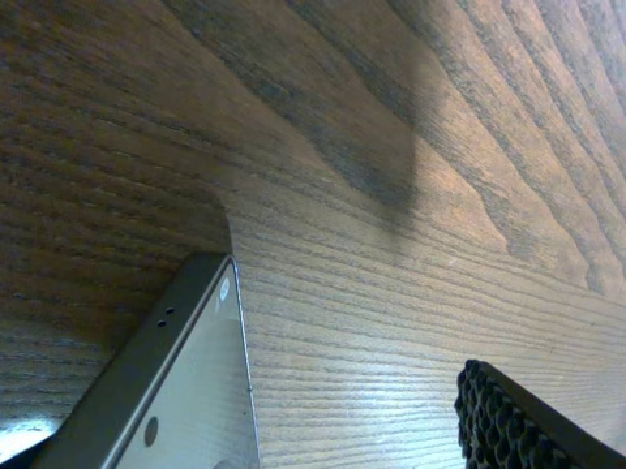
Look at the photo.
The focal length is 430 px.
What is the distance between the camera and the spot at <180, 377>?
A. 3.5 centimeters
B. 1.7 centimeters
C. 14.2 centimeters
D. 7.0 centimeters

D. 7.0 centimeters

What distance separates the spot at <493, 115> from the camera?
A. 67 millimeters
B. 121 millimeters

B. 121 millimeters

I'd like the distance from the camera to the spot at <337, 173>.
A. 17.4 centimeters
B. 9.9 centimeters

B. 9.9 centimeters

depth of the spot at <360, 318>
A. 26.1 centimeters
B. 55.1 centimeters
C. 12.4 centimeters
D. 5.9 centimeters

C. 12.4 centimeters

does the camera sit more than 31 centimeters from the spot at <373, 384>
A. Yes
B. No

B. No

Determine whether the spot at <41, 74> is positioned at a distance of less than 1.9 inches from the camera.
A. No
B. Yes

A. No

